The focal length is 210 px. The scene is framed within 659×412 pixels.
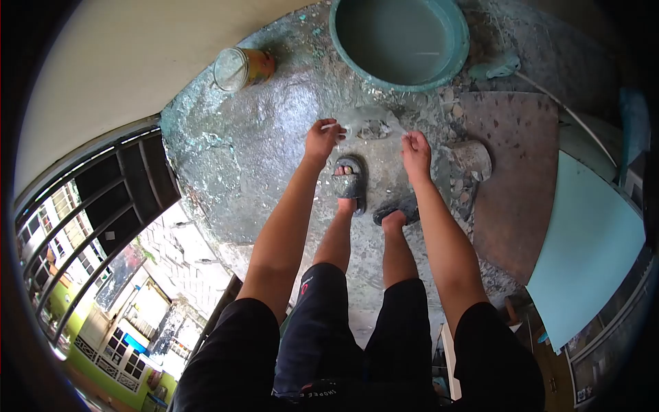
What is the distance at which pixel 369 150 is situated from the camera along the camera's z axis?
2.729 feet

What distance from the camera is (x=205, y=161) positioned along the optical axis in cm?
115.3

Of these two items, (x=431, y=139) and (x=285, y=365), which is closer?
(x=285, y=365)

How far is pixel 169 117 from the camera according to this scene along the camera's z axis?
1.021m

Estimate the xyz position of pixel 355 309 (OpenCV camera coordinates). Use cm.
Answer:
(14.1, 83.8, 147.7)

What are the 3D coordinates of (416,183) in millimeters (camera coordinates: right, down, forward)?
(170, -38, 434)

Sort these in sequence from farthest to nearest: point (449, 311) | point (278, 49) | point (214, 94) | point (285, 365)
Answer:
point (214, 94) → point (278, 49) → point (285, 365) → point (449, 311)

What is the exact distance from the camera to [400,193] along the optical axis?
2.995 ft

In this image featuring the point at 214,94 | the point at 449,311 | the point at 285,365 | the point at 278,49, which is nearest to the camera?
the point at 449,311

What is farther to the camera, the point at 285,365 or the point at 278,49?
the point at 278,49

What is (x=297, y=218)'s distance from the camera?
0.378m

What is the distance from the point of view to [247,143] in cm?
97.3

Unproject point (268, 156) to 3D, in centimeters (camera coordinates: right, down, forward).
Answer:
(-33.6, -21.7, 97.3)

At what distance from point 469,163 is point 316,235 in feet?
2.763

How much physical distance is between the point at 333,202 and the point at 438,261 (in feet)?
2.316

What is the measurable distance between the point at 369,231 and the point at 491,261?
73.4 cm

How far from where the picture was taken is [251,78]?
63.4 centimetres

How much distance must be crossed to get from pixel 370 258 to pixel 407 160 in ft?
2.756

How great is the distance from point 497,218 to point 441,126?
0.496 m

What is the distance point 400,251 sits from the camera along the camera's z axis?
746 millimetres

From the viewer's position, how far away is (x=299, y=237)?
381 millimetres

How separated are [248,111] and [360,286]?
1.243 metres

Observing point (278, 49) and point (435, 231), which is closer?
point (435, 231)
